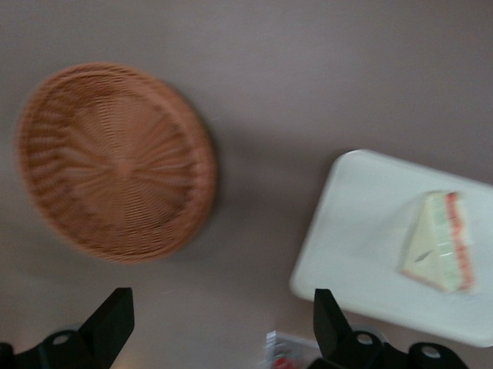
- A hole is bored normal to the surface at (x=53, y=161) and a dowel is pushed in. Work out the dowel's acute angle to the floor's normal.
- 47°
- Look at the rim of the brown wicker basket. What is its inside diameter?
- 27.0 centimeters
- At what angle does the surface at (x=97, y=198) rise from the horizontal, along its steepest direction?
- 3°
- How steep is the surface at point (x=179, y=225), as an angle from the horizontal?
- 48°
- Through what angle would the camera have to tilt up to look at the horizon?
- 73°
